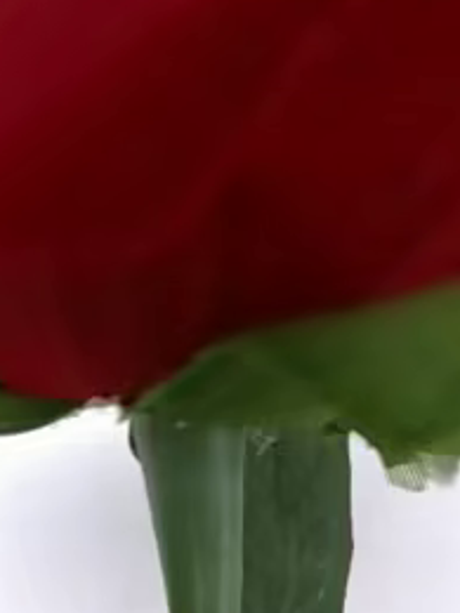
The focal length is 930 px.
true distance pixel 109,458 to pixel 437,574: 15.6 cm
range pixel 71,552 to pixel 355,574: 12.1 cm
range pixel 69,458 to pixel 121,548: 4.2 cm
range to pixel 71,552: 35.1 cm
